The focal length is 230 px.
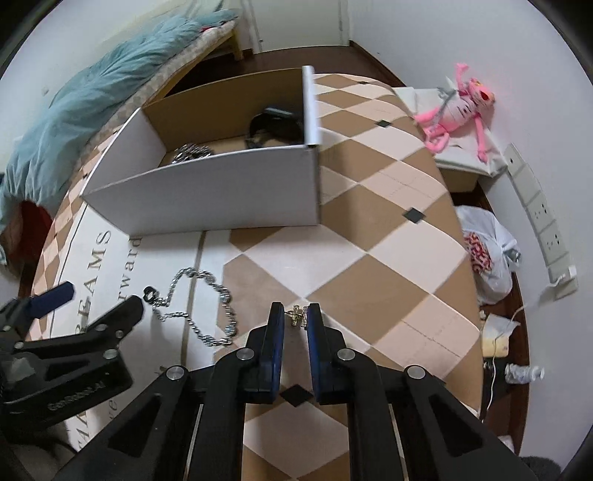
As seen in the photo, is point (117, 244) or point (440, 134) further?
point (440, 134)

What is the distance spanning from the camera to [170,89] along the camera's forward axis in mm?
671

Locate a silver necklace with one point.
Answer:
(200, 300)

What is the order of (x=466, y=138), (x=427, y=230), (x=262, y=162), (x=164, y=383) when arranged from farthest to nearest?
1. (x=466, y=138)
2. (x=427, y=230)
3. (x=262, y=162)
4. (x=164, y=383)

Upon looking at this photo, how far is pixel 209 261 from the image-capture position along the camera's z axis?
15.7 cm

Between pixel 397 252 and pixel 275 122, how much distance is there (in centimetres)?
15.1

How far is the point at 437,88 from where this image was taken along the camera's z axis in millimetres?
593

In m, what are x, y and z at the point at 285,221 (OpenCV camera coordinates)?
(-0.007, -0.021, 0.156)

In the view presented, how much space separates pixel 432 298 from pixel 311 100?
0.14 meters

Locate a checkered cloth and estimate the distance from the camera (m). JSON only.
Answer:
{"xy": [371, 237], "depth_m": 0.151}

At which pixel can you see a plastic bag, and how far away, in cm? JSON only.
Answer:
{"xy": [486, 252], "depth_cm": 38.6}

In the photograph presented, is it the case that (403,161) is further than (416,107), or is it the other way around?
(416,107)

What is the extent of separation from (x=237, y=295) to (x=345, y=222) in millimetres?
89

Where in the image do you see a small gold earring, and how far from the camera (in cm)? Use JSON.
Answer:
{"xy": [297, 315], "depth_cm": 13.4}

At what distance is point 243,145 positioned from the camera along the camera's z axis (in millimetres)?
205

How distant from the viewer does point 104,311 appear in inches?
5.81

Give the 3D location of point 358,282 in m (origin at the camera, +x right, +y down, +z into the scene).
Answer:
(0.040, 0.019, 0.139)

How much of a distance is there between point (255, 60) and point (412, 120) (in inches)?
81.49

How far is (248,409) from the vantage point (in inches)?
4.40

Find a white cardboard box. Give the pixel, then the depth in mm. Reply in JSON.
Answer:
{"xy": [222, 196], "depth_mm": 129}

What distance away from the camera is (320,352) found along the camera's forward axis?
2.97 inches

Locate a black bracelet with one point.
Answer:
(276, 128)

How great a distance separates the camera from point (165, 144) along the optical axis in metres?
0.21
